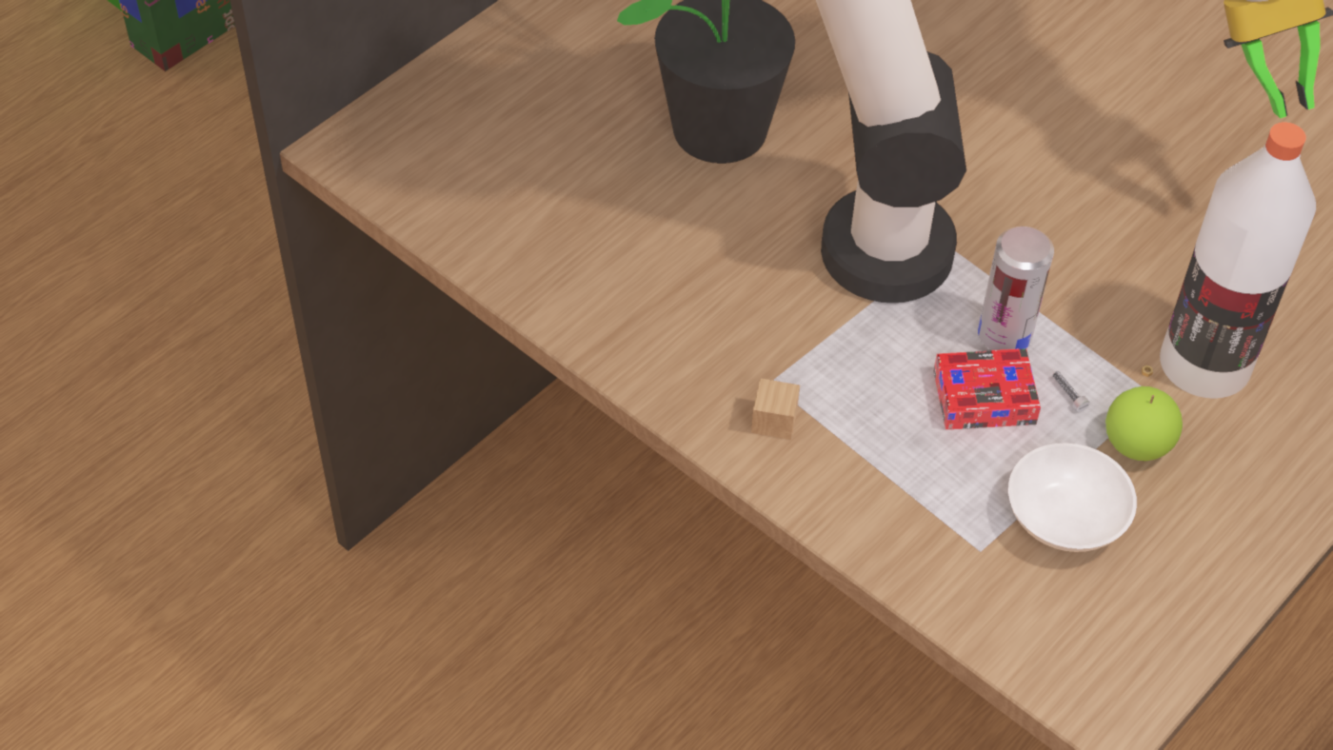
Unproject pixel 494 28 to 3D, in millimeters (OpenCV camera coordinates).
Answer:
(-188, -380, 2262)

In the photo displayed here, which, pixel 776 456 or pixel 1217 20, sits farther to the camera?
pixel 1217 20

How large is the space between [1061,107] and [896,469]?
519 mm

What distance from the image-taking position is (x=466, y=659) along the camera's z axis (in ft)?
8.637

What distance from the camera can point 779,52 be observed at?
6.765 feet

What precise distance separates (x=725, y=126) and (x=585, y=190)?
0.159m

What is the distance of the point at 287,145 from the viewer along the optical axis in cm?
214.5

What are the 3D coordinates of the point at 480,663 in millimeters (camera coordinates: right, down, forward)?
(-237, 368, 2629)

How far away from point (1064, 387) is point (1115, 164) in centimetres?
31.5

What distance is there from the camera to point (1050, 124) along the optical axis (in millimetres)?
2186

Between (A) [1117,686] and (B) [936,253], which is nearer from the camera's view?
(A) [1117,686]

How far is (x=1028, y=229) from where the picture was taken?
1.913 m

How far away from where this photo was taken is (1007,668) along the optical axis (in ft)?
5.847

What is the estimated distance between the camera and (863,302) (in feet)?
6.665

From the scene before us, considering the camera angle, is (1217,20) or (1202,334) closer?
(1202,334)

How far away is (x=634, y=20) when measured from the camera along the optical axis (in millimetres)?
1999

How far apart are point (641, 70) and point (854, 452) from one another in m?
0.542
